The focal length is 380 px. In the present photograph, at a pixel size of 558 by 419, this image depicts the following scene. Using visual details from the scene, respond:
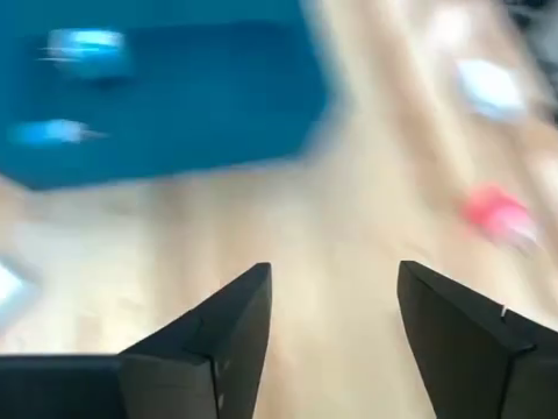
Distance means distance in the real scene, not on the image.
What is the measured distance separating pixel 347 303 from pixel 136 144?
0.187 metres

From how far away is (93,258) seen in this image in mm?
285

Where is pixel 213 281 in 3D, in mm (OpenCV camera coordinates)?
(-48, 53, 283)

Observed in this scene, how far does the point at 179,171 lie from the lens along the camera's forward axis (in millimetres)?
309

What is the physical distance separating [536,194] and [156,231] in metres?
0.340

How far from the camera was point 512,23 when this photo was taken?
1.439 ft

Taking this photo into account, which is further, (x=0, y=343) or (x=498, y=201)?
(x=498, y=201)

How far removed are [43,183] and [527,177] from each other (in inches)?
16.35

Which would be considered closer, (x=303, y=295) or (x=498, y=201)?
(x=303, y=295)

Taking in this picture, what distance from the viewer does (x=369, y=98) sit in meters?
0.371

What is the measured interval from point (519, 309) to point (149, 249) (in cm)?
29.5

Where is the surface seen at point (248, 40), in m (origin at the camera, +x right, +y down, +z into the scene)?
(-0.030, -0.171, 0.384)

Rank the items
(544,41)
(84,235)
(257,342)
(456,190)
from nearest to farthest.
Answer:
(257,342) → (84,235) → (456,190) → (544,41)

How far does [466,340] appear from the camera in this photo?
0.223 feet

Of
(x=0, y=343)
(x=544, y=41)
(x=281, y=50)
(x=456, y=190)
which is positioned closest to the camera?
(x=0, y=343)

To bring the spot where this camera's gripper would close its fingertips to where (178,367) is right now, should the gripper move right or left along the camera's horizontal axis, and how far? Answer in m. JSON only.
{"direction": "left", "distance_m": 0.030}

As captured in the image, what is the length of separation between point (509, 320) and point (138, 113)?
33.4 centimetres

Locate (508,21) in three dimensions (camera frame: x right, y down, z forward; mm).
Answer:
(282, -231, 440)

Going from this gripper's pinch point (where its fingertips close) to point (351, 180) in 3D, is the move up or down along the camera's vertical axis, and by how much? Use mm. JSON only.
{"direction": "up", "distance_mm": 45}

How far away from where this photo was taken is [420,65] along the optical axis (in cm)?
39.6

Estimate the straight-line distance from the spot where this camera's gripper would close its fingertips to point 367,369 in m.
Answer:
0.185

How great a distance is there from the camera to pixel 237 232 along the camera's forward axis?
0.301 metres

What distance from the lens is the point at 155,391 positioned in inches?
1.60

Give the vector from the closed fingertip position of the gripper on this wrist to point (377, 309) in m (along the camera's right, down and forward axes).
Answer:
(0.057, 0.056, 0.172)

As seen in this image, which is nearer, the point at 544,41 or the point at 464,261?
the point at 464,261

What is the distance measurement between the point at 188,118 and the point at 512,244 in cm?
30.4

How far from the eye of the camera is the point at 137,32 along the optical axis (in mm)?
372
